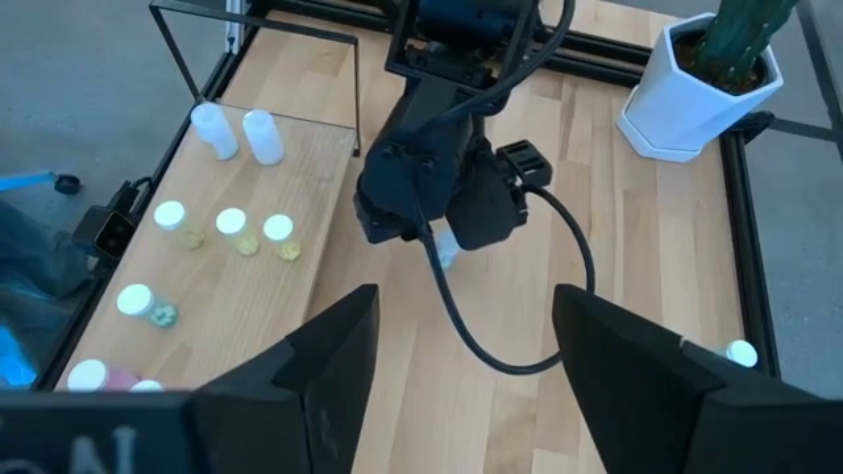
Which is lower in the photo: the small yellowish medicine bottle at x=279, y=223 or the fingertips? In the photo, the fingertips appear lower than the small yellowish medicine bottle at x=279, y=223.
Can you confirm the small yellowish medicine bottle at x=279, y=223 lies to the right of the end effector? no
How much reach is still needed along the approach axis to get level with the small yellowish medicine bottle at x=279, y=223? Something like 27.8 centimetres.
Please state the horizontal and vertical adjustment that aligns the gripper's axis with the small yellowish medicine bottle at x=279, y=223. It's 14.1 centimetres to the left and 7.3 centimetres down.
